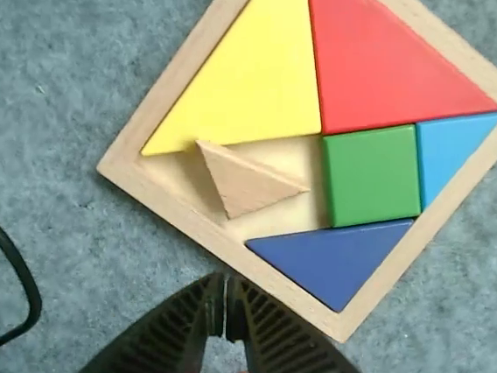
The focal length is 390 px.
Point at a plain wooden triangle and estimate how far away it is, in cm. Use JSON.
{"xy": [249, 186], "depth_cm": 15.1}
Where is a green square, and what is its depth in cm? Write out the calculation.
Location: (372, 184)
Opposite edges: (326, 182), (418, 170)
Size in pixels = √((418 − 326)² + (182 − 170)²) = 93 px
Physical size ≈ 3.4 cm
Depth = focal length × physical size / size in pixels = 390 × 3.4 / 93 = 14.3 cm
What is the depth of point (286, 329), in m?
0.097
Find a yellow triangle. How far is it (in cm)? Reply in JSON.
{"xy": [255, 91], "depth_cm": 14.3}
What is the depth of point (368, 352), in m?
0.170
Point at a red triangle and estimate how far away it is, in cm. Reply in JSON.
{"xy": [383, 78], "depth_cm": 14.3}
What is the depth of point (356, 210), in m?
0.150
